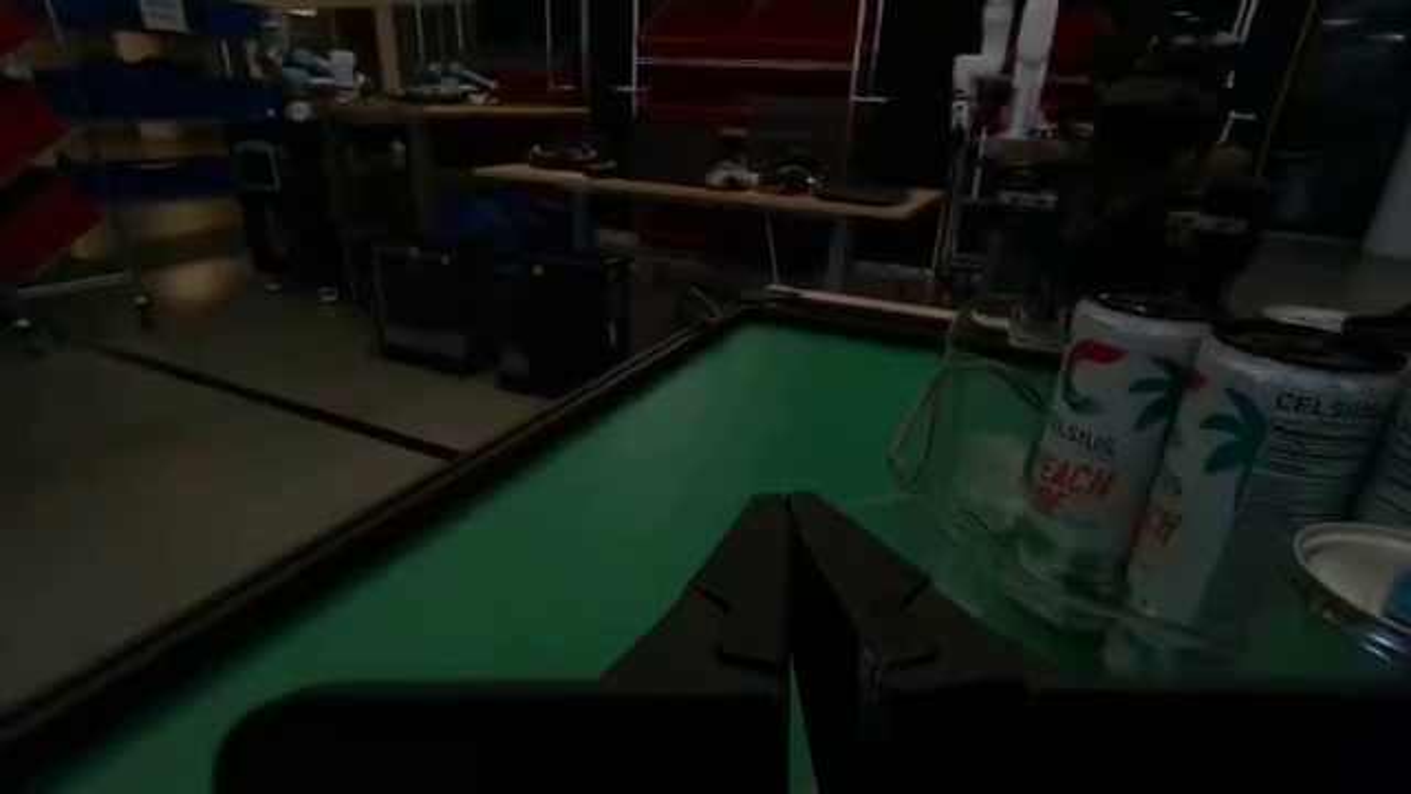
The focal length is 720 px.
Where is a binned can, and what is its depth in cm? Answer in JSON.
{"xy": [1138, 334], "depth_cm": 28.1}
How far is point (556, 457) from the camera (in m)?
0.488
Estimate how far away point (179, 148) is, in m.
3.585
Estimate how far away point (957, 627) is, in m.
0.065
